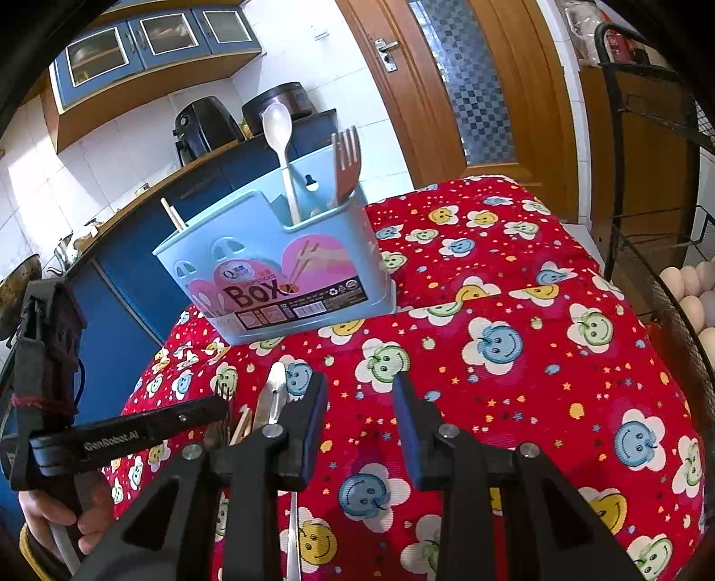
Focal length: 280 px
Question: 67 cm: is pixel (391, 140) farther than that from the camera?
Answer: Yes.

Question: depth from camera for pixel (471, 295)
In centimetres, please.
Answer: 20.7 cm.

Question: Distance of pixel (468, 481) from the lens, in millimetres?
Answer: 56 mm.

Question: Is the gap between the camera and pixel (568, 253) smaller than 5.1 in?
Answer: No.

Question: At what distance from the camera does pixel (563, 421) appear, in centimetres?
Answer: 10.4 cm.

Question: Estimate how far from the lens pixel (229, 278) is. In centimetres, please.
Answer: 20.3 cm.

